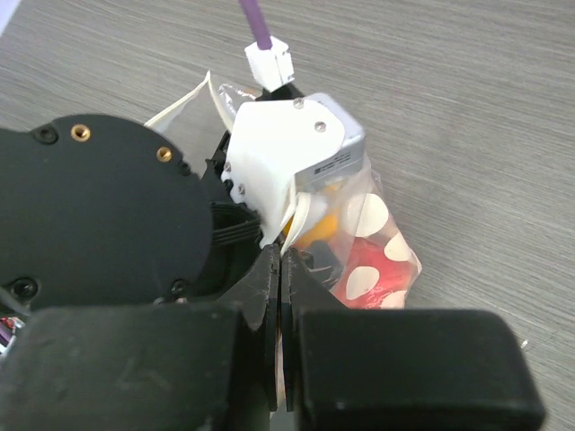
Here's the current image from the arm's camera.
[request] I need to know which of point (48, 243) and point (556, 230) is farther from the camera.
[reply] Probably point (556, 230).
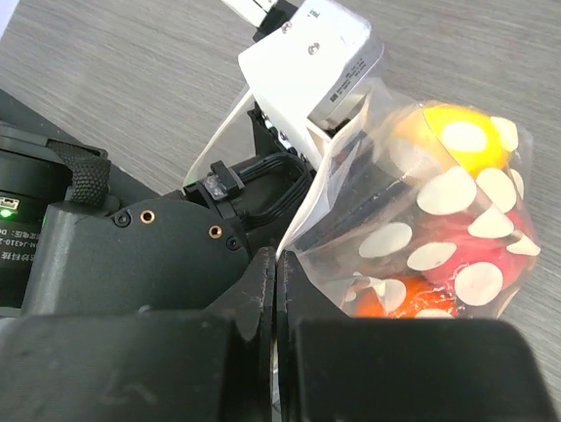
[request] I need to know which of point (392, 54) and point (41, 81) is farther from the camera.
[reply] Probably point (41, 81).
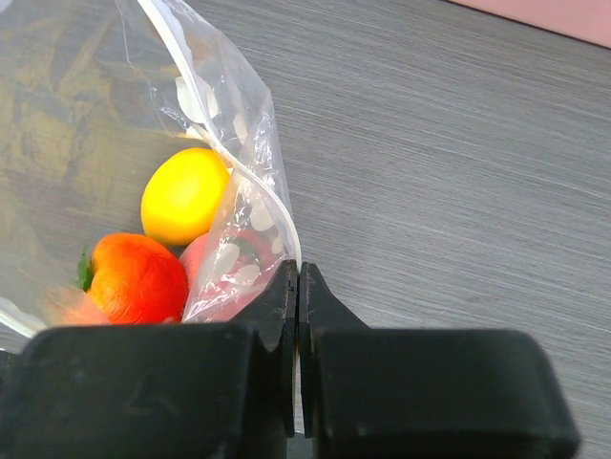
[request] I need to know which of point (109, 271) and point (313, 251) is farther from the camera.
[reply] Probably point (313, 251).
